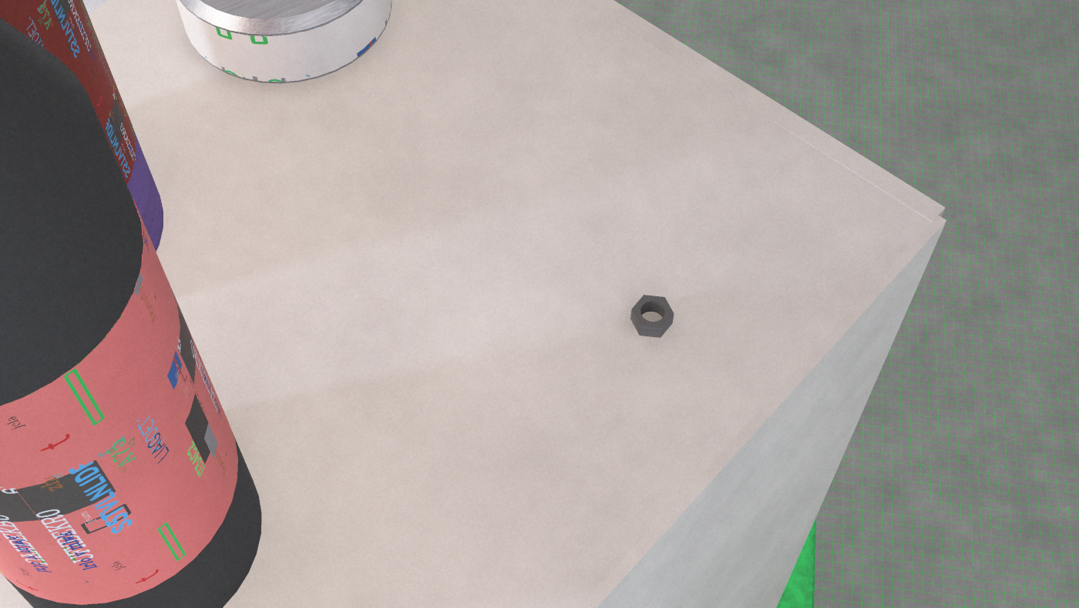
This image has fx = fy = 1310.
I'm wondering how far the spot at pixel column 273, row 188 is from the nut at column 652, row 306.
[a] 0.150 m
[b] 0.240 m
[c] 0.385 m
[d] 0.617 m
[a]
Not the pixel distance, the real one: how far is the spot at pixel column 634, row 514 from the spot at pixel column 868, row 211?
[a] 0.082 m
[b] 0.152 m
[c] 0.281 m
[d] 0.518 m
[b]
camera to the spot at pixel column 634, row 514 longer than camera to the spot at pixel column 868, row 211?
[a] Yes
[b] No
[b]
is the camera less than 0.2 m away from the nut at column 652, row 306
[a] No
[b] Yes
[a]
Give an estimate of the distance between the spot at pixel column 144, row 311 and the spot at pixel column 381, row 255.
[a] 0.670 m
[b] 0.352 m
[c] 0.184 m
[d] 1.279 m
[c]
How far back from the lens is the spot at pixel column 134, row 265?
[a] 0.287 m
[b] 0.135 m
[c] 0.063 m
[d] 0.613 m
[a]
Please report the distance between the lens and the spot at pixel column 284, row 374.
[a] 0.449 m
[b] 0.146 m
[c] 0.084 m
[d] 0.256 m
[a]
